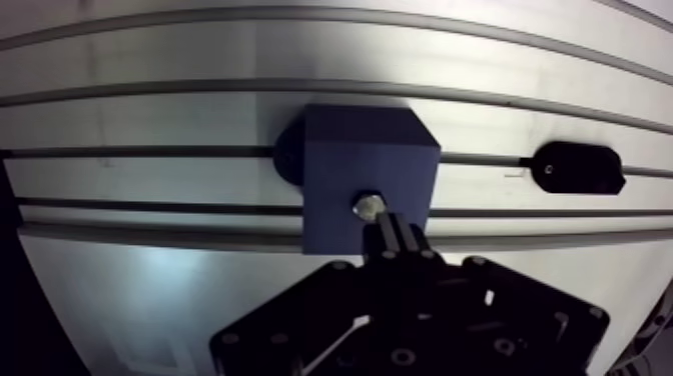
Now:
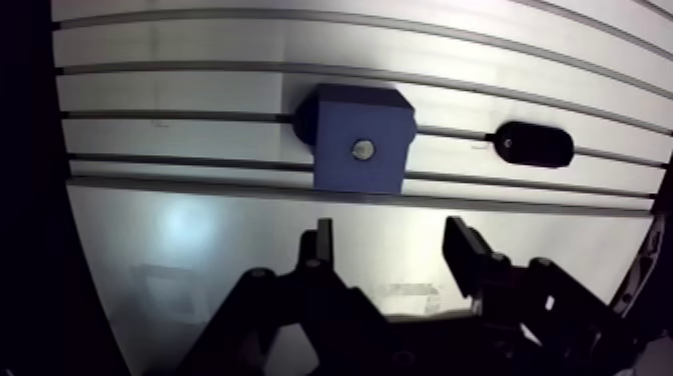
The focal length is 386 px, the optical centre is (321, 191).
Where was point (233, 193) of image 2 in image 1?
[207, 244]
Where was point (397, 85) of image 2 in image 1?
[409, 102]
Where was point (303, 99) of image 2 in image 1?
[286, 126]
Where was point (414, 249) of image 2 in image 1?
hidden
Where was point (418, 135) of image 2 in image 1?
[440, 166]
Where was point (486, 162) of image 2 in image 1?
[521, 192]
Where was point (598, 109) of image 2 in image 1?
[648, 120]
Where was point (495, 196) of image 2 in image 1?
[529, 231]
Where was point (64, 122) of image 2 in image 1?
[6, 162]
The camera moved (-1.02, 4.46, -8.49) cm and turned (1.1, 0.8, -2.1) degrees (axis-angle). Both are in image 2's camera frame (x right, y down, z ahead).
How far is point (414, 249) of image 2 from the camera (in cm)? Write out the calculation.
Same point in image 1: hidden, so can't triangulate
Estimated depth ≈ 42.7 cm
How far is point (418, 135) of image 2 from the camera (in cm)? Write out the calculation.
Same point in image 1: (440, 166)
Lens distortion: small
Corrected for the turn = (440, 166) rotated by (-1.1, -0.8, 2.1) degrees = (435, 178)
Disparity in y = 178 - 135 = 43 px
Pixels from centre = 178 - 191 = -13 px
Depth = (focal length · move down - pixels from centre · move ahead) / disparity = (386 · 4.46 - (-13) · (-8.49)) / 43 = (1721.56 - 110.37) / 43 = 1611.19 / 43 = 37.5 cm
